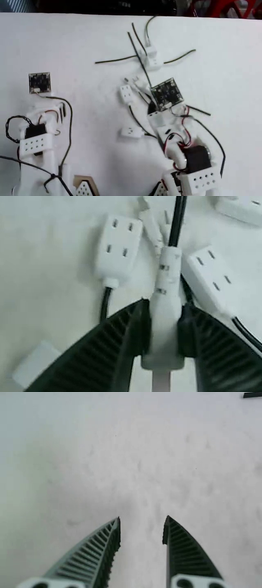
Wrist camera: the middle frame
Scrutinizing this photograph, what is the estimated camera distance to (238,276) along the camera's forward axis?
276 millimetres

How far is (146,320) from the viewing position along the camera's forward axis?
0.129 m

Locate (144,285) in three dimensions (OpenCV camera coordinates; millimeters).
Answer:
(10, -6, 269)

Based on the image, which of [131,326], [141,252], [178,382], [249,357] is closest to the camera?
[249,357]

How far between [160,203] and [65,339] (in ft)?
0.452

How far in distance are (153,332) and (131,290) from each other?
14.0 cm

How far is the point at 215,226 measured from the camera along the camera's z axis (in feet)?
0.960

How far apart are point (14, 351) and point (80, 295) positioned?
0.055 m

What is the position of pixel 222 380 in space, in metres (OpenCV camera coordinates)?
(0.024, 0.023, 0.092)

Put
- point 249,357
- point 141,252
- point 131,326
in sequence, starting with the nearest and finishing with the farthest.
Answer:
point 249,357 → point 131,326 → point 141,252

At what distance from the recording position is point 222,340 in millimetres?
108

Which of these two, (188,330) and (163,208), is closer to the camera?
(188,330)

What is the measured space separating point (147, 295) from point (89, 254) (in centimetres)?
5.6

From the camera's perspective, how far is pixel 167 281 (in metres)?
0.128

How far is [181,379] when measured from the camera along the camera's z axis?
24.5 cm

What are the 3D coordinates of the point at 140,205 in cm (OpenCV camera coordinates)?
(0.7, -7.4, 29.1)

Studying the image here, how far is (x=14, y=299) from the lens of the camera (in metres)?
0.260

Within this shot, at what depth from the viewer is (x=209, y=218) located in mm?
295

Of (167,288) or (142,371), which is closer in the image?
(167,288)

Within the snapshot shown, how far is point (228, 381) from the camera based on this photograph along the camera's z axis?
0.297 ft

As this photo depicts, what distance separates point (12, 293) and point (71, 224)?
0.069 meters

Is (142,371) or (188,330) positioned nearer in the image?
(188,330)

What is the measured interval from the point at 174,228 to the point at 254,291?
0.166 meters
